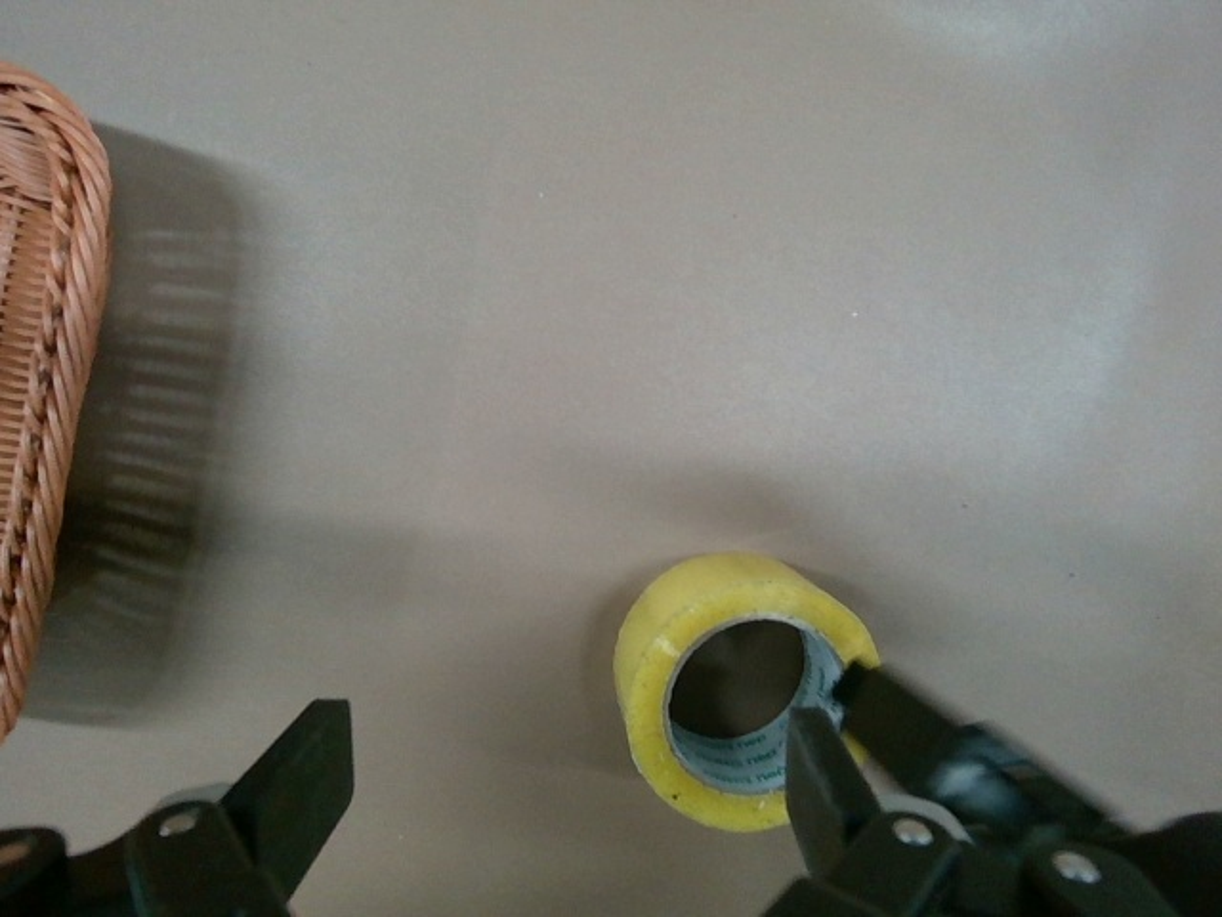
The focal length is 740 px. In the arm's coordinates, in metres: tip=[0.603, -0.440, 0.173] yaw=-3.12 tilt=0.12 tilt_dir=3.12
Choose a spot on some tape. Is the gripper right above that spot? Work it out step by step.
Tape: at (722, 782)
Spot straight below the gripper: (549, 569)
Error right in the picture ≈ 0.069 m
Error up in the picture ≈ -0.085 m
Picture right, in the arm's axes = (cos(yaw), sin(yaw)) = (cos(-3.12), sin(-3.12)) = (-1.000, -0.022)
Picture up, in the arm's axes = (-sin(yaw), cos(yaw)) = (0.022, -1.000)
Move = error right × picture right + error up × picture up = 0.069 × (-1.000, -0.022) + (-0.085) × (0.022, -1.000) = (-0.071, 0.083) m
Target = tip + move = (0.603, -0.440) + (-0.071, 0.083) = (0.532, -0.357) m
Distance to move = √((-0.071)² + 0.083²) = 0.109 m
Lined up (within 0.02 m)? 0.109 ≥ 0.02, so no
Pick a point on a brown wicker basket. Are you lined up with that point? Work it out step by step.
Brown wicker basket: at (52, 157)
Spot straight below the gripper: (549, 569)
Error right in the picture ≈ -0.157 m
Error up in the picture ≈ 0.156 m
Picture right, in the arm's axes = (cos(yaw), sin(yaw)) = (cos(-3.12), sin(-3.12)) = (-1.000, -0.022)
Picture up, in the arm's axes = (-sin(yaw), cos(yaw)) = (0.022, -1.000)
Move = error right × picture right + error up × picture up = -0.157 × (-1.000, -0.022) + 0.156 × (0.022, -1.000) = (0.160, -0.153) m
Target = tip + move = (0.603, -0.440) + (0.160, -0.153) = (0.763, -0.593) m
Distance to move = √(0.160² + (-0.153)²) = 0.221 m
Lined up (within 0.02 m)? 0.221 ≥ 0.02, so no
